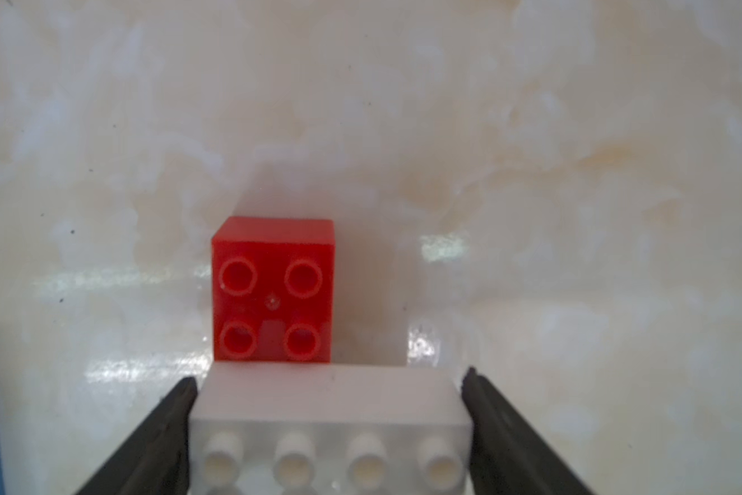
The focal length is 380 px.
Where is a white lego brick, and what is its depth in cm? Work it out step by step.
Position in the image: (328, 451)
Opposite edges: (189, 450), (469, 450)
Size in pixels = 469 - 189 = 280 px
Actual size: about 5.8 cm
Depth = focal length * actual size / size in pixels = 380 * 5.8 / 280 = 7.9 cm
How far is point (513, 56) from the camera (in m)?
0.109
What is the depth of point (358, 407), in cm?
8.1
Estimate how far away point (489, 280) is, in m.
0.120
